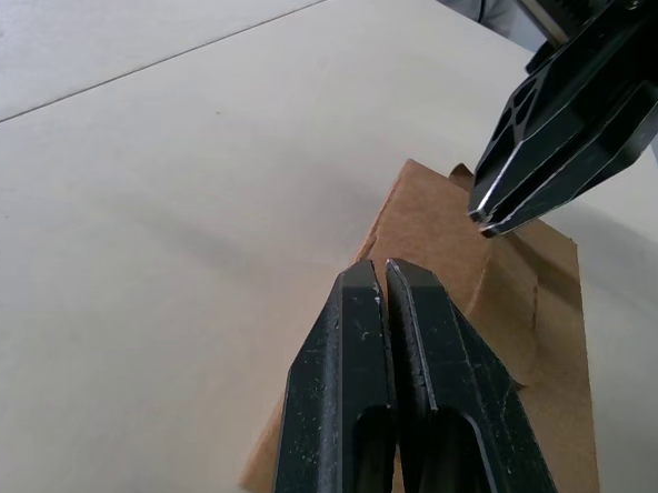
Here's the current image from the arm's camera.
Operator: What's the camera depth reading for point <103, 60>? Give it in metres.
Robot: 0.237
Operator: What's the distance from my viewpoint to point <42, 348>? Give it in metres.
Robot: 0.131
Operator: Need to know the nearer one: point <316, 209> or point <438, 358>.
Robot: point <438, 358>
